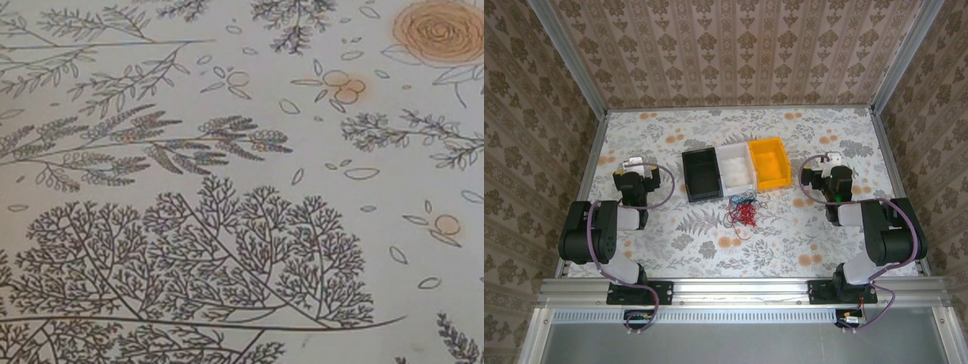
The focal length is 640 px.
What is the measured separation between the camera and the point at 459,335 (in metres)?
0.175

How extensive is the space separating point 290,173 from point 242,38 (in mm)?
72

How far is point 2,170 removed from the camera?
8.70 inches

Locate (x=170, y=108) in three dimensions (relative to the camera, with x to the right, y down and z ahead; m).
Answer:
(-0.026, -0.027, 0.233)

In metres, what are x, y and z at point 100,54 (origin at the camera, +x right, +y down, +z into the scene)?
(-0.057, -0.051, 0.254)

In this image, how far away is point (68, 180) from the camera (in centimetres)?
21.7

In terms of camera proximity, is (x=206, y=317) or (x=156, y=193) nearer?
(x=206, y=317)

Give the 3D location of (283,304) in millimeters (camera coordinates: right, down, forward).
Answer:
(12, 35, 184)

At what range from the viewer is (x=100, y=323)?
0.184 metres

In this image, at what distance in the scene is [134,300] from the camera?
0.188 meters

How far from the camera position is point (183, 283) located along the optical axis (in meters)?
0.191

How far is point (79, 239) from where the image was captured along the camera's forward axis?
0.663 feet

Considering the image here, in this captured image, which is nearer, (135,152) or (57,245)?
(57,245)

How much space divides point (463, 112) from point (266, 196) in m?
0.079

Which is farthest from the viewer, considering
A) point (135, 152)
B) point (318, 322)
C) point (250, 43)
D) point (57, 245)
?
point (250, 43)

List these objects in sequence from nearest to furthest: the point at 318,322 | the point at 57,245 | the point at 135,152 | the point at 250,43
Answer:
the point at 318,322
the point at 57,245
the point at 135,152
the point at 250,43

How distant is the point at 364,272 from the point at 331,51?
0.097m

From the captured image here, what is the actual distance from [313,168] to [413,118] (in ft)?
0.138

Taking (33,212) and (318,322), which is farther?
(33,212)

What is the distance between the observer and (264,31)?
256 mm

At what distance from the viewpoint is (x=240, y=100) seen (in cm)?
23.4

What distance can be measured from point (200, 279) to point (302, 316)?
32 mm

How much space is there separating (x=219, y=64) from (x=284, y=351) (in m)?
0.117
